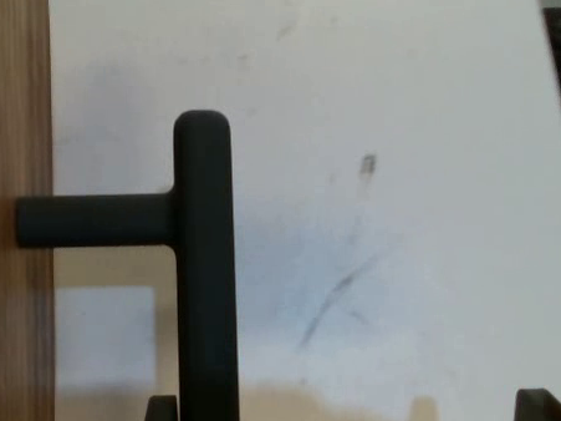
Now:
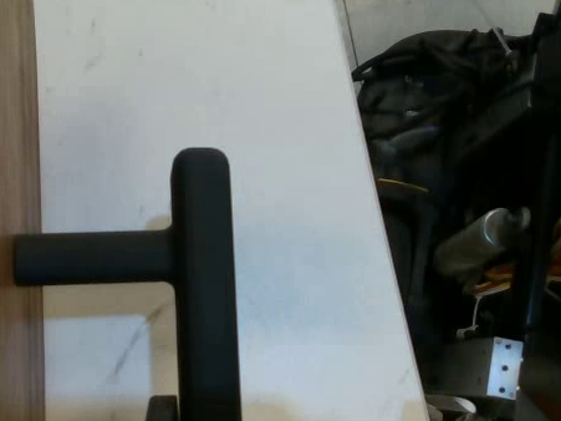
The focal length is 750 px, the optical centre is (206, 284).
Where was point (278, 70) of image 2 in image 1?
[472, 33]
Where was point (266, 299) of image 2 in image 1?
[461, 264]
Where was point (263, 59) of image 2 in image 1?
[456, 22]
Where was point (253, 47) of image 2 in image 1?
[446, 11]
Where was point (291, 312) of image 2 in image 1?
[487, 277]
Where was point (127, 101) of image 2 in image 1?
[320, 66]
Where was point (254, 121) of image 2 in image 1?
[448, 85]
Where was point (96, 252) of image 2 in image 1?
moved
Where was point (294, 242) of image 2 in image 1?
[489, 206]
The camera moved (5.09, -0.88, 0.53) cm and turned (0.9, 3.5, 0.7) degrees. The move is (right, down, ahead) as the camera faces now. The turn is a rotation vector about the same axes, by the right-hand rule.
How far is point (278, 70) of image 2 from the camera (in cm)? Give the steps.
In image 1: (472, 33)
Lens distortion: small
With the camera's turn undone = (472, 33) rotated by (-0.9, -3.5, -0.7) degrees = (417, 48)
Shift in x = 417 - 278 = 139 px
Pixels from centre = 417 - 206 = 211 px
Depth = (focal length × move right - pixels from centre × move ahead) / shift = (750 × 5.09 - 211 × 0.53) / 139 = (3817.5 - 111.83) / 139 = 3705.67 / 139 = 26.7 cm
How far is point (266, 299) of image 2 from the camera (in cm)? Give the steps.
In image 1: (461, 264)
Lens distortion: small
With the camera's turn undone = (461, 264) rotated by (-0.9, -3.5, -0.7) degrees = (411, 273)
Shift in x = 411 - 266 = 145 px
Pixels from centre = 411 - 206 = 205 px
Depth = (focal length × move right - pixels from centre × move ahead) / shift = (750 × 5.09 - 205 × 0.53) / 145 = (3817.5 - 108.65) / 145 = 3708.85 / 145 = 25.6 cm
